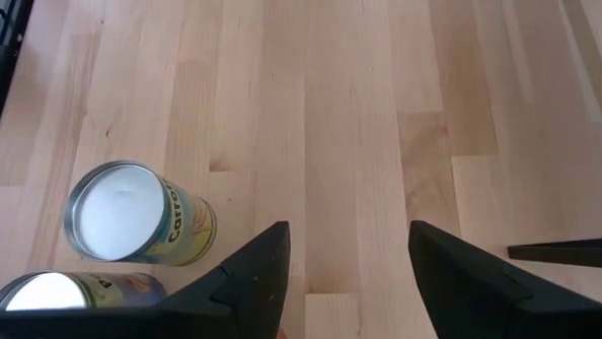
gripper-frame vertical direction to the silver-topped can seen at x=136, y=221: down
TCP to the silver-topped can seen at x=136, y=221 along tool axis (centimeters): 9.5
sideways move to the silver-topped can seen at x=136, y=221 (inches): left: 5.3
